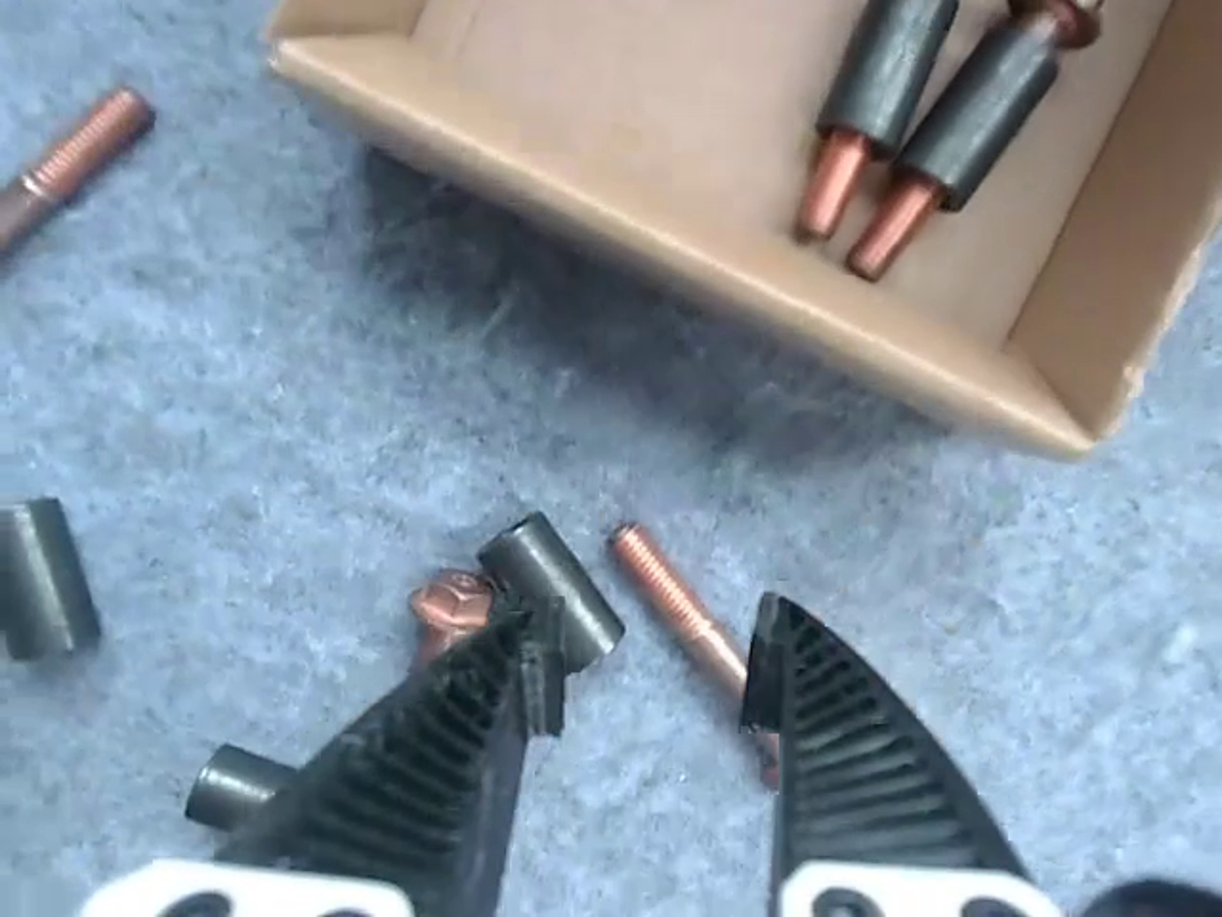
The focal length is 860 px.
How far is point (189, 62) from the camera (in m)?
0.188
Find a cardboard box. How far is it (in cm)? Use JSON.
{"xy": [646, 125], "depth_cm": 18.9}
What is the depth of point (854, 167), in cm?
18.0
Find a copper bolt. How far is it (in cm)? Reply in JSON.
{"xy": [111, 125], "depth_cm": 18.3}
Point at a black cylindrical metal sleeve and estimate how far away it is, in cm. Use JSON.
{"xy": [898, 39], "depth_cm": 17.2}
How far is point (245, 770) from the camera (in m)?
0.195
